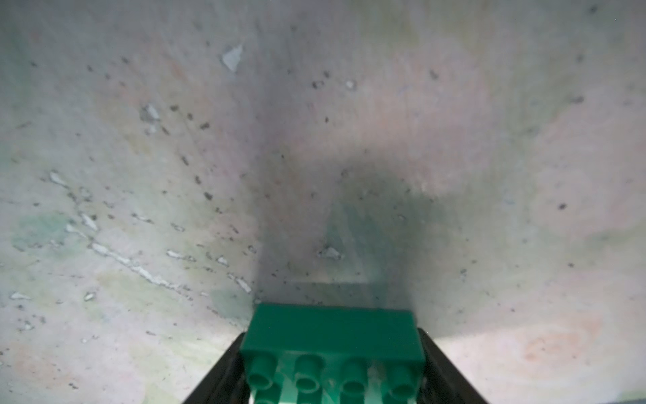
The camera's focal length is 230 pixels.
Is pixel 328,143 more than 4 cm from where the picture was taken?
yes
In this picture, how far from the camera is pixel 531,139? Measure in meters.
0.062 m
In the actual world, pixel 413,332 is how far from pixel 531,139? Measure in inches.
2.6 in
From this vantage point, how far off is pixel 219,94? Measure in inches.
2.5 in
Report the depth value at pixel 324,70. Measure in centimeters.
6.0 cm
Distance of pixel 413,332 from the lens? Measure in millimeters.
82 mm
